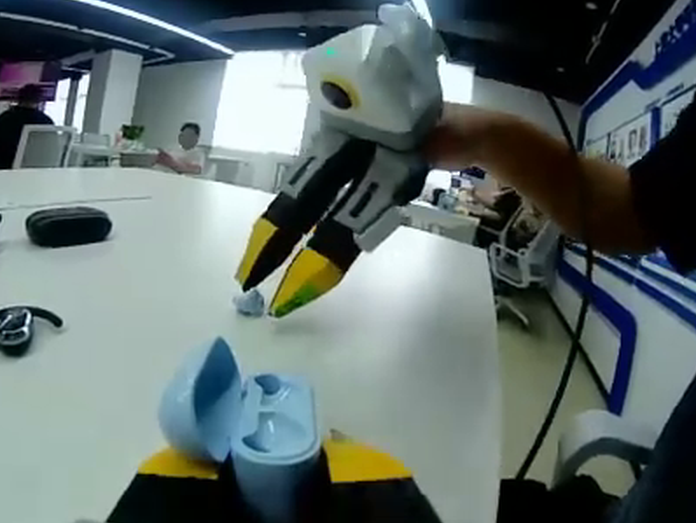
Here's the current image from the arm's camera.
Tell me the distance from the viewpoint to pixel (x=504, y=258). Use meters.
Around 2.894 meters.
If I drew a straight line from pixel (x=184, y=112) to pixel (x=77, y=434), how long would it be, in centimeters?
I get 641.8 centimeters.
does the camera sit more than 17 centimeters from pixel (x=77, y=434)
Nope.
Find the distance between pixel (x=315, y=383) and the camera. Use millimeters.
176 millimeters.
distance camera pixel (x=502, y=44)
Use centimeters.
The camera is 333.8 centimeters from pixel (x=502, y=44).
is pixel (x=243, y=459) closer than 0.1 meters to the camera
Yep.
